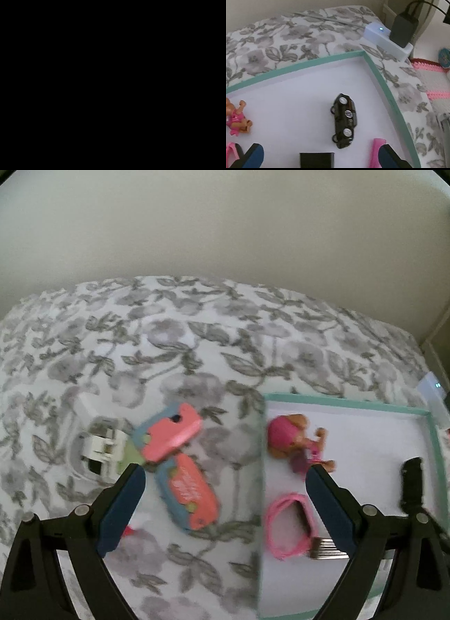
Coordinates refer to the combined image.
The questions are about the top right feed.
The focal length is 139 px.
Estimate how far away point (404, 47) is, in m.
0.229
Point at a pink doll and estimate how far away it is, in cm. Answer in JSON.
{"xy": [232, 116], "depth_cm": 18.8}
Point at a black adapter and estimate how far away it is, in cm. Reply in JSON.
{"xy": [404, 30], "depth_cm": 19.9}
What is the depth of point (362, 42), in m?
0.281
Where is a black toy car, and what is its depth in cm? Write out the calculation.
Pixel: (344, 121)
Opposite edges: (342, 93), (345, 147)
Size in the image = √((345 - 342)² + (147 - 93)²) = 54 px
True size ≈ 7.2 cm
Depth = focal length · true size / size in the image = 139 · 7.2 / 54 = 18.5 cm
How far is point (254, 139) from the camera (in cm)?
19.9
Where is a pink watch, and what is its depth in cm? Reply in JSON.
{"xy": [227, 153], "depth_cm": 18.1}
